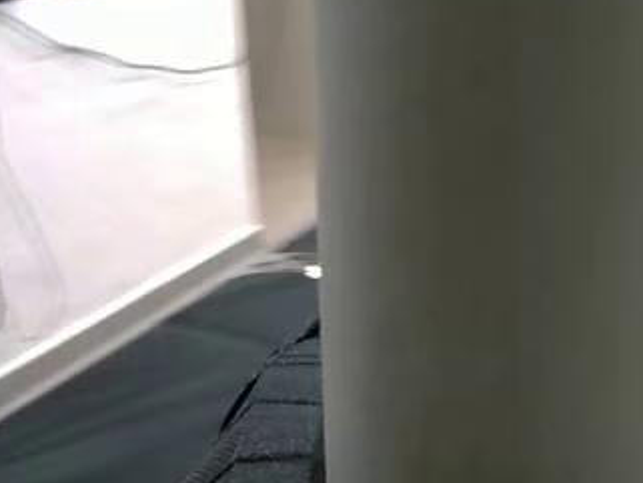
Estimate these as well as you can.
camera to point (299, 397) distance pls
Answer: 77 mm.
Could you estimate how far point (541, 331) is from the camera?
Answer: 53 mm.
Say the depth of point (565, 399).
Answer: 52 mm.
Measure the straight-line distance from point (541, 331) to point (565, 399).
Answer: 5 mm.
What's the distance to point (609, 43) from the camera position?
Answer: 47 mm.
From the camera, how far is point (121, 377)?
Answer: 525 mm.
